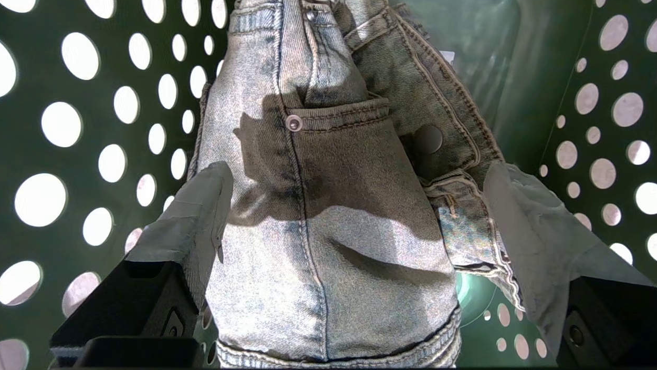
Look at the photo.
does the camera sit more than 3in from the basket wall located at (524, 75)
Write 1 for yes and 0 for no.
Answer:
1
Please determine how far apart the basket wall located at (524, 75) and the spot at pixel (86, 71) are. (in inches)
Answer:
It's about 9.1in.
What depth would a depth sensor at the camera report for the spot at pixel (292, 331), in inches?
Answer:
I'd estimate 7.0in.
From the camera, how far is the spot at pixel (575, 207), in inches?
Answer:
It's roughly 8.1in from the lens.
What's the camera-distance offset of the spot at pixel (505, 44) beyond the clothes located at (330, 249), in inches?
Answer:
1.8in behind.
